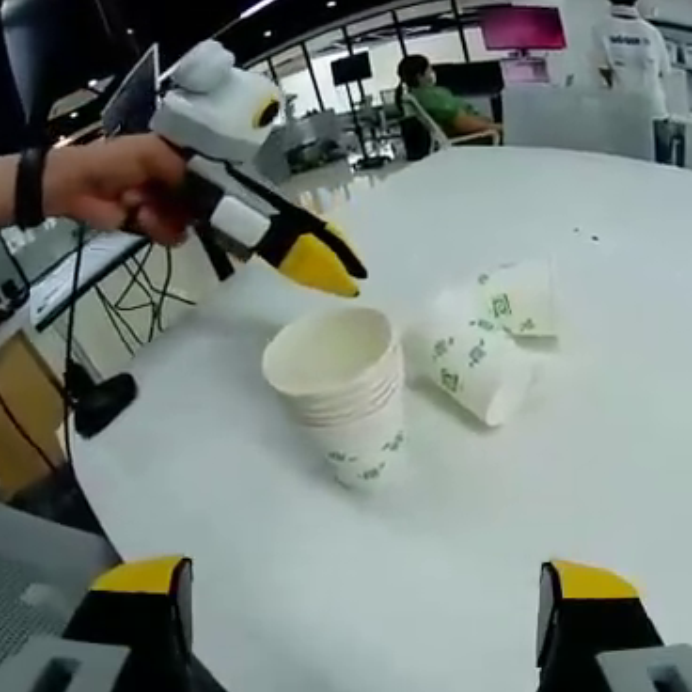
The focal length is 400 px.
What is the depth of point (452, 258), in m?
0.479
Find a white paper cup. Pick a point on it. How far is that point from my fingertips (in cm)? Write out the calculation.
Where the fingertips would meet: pixel (395, 530), depth ~ 12.8 cm
White paper cup: pixel (463, 352), depth ~ 25.9 cm
Forward = object depth - fingertip depth = 25.9 - 12.8 = 13.1 cm
Right of the fingertips ~ 5.7 cm
Down from the fingertips ~ -6.7 cm
Total distance = sqrt(forward**2 + right**2 + down**2) = sqrt(13.1**2 + 5.7**2 + (-6.7)**2) = 15.8 cm
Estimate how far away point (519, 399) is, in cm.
26.8
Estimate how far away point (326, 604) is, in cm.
20.4
